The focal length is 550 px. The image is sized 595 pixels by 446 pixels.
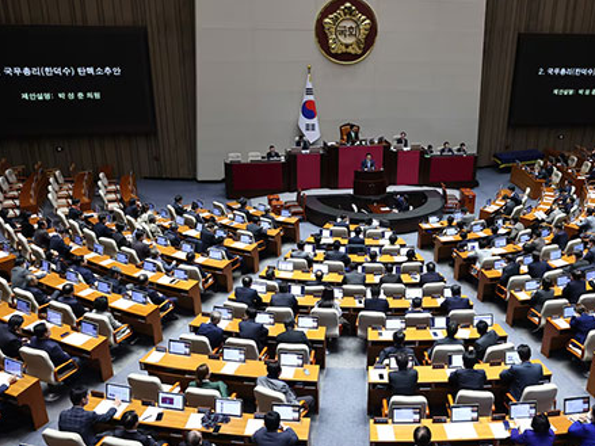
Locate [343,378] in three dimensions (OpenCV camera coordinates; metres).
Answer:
(0.76, 2.56, 8.87)

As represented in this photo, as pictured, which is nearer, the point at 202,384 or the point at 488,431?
the point at 488,431

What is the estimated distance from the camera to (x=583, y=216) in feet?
47.4

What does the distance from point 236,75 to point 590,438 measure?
57.4 feet

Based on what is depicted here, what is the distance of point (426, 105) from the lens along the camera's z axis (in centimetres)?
2163

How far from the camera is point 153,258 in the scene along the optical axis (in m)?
12.4

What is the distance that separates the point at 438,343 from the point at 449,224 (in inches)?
285

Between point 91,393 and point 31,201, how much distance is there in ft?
36.1

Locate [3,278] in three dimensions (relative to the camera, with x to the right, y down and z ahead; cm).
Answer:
(-564, 109, 1115)

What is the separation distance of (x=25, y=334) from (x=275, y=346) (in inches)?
158

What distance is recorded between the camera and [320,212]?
1715cm

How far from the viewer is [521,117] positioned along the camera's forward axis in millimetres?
22426

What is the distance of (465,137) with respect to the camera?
22.2m

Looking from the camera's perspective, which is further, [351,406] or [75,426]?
[351,406]

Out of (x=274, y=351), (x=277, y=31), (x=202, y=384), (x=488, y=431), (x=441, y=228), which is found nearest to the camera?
(x=488, y=431)

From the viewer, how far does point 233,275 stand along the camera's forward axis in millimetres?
13427

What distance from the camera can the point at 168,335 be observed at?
10.6 metres

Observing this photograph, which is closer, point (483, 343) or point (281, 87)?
point (483, 343)

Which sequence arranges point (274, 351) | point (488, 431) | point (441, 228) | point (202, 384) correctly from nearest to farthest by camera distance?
point (488, 431), point (202, 384), point (274, 351), point (441, 228)

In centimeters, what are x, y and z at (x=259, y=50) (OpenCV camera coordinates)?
(-132, -618, 2033)

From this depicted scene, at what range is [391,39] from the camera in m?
20.7

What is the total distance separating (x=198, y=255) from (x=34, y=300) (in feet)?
12.4

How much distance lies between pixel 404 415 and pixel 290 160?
1400cm
